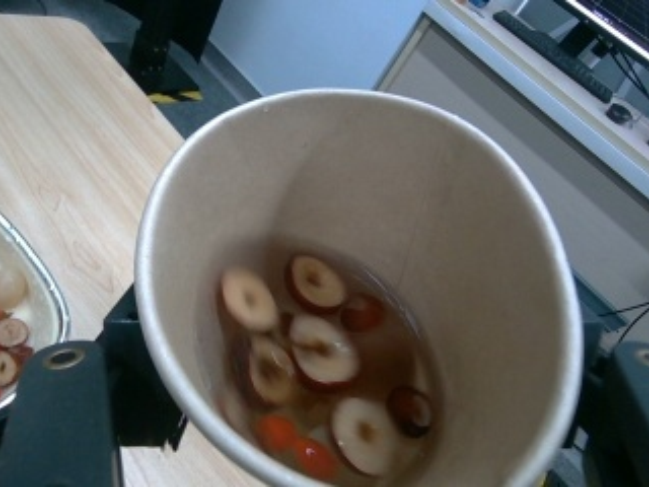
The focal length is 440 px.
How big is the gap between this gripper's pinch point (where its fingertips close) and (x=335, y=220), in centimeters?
2.1

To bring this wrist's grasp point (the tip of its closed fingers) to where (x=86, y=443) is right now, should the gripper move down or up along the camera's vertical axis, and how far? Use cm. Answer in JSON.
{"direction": "down", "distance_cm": 1.7}

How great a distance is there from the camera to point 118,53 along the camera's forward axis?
1527 millimetres

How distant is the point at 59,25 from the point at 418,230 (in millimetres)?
650

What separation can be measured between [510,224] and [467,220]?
0.011 m

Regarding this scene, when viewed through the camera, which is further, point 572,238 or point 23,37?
point 572,238

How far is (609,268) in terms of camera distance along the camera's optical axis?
1.231m

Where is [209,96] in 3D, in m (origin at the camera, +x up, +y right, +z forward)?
(0.581, -0.454, 1.709)

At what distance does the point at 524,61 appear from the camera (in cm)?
120.0

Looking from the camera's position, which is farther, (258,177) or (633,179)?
(633,179)

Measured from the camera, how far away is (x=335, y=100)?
9.6 centimetres

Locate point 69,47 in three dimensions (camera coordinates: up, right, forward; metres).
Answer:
(0.252, -0.327, 0.541)

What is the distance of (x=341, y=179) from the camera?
11.7 cm

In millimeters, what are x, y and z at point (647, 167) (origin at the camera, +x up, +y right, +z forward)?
(183, 776, 1112)

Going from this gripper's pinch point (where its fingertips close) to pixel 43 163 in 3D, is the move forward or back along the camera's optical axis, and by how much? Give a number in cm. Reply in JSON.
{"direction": "forward", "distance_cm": 29.8}

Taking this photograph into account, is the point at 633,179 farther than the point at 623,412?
Yes

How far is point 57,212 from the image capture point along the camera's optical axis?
1.261 feet

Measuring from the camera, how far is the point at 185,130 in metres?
1.500

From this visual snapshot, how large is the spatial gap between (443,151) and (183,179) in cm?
5.4

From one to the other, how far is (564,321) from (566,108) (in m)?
1.259

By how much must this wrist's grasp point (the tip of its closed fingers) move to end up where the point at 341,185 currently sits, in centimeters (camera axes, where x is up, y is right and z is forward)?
(2.2, 0.4, 0.6)

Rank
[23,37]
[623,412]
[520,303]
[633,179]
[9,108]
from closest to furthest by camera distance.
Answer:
[623,412]
[520,303]
[9,108]
[23,37]
[633,179]

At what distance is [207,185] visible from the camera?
8.9 cm

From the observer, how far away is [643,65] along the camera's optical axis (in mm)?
1381

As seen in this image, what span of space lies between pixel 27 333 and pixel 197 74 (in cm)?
175.8

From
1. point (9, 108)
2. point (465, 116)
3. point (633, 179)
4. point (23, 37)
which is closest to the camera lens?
point (9, 108)

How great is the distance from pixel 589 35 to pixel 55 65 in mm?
1645
